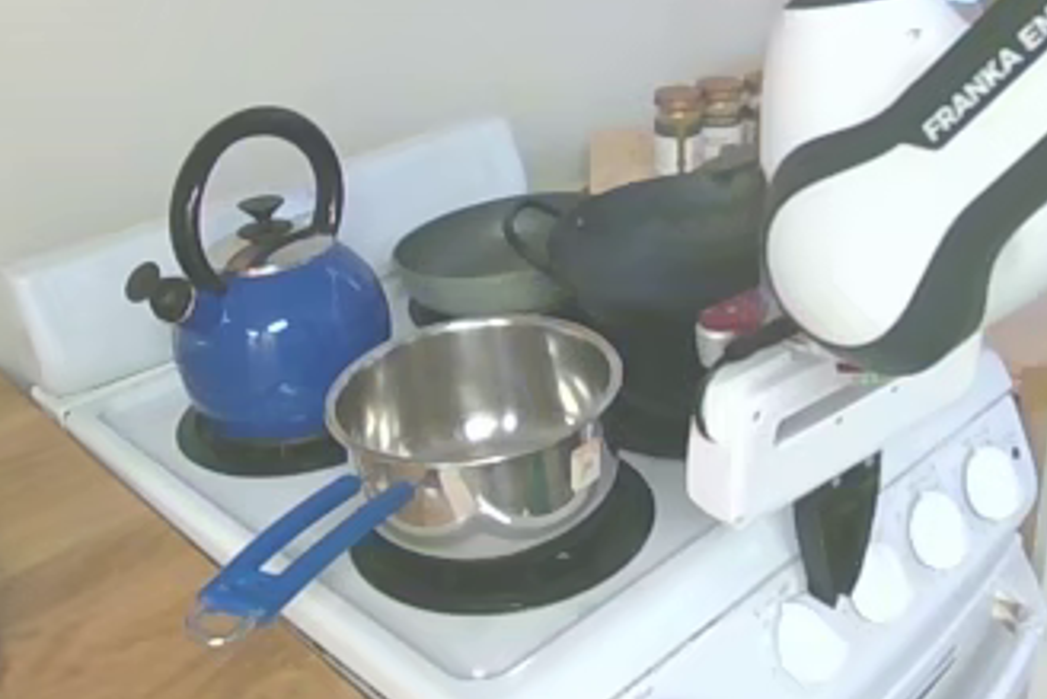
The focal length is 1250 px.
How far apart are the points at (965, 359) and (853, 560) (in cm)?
12.9
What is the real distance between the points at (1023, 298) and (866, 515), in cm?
24.1
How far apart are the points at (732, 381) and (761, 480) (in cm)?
5.4
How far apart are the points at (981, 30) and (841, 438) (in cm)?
28.4
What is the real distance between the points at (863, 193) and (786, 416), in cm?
18.9
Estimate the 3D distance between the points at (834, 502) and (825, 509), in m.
0.006
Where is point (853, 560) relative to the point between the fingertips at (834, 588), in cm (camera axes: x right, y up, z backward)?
0.7, 2.1, 1.7
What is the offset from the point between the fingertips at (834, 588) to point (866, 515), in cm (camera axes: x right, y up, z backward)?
1.3, 4.7, 2.1
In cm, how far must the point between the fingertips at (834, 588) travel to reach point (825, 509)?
7.2
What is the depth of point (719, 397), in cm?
60.2
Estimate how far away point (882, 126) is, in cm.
45.8
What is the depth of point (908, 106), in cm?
44.8
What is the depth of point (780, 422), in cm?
61.7
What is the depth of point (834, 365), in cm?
62.7
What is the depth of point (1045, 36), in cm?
40.5
